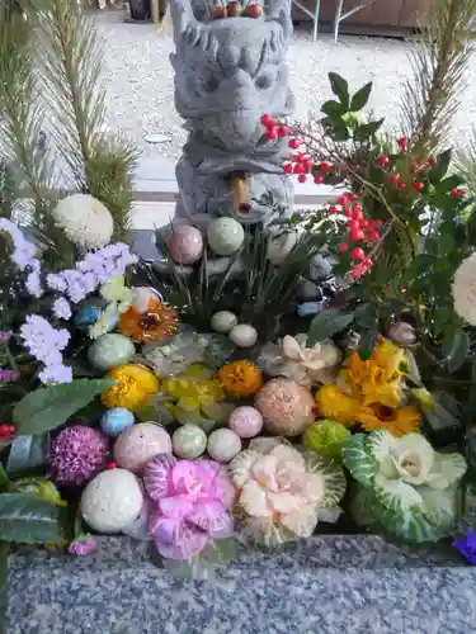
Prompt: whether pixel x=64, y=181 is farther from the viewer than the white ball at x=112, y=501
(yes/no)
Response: yes

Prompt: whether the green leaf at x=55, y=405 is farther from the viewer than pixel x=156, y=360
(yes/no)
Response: no

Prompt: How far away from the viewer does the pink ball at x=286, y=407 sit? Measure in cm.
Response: 121.7 centimetres

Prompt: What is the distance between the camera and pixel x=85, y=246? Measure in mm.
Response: 1281 millimetres

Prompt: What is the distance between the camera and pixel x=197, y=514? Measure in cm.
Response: 113.0 centimetres

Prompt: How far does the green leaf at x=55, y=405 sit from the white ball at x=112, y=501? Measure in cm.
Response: 12.5 centimetres

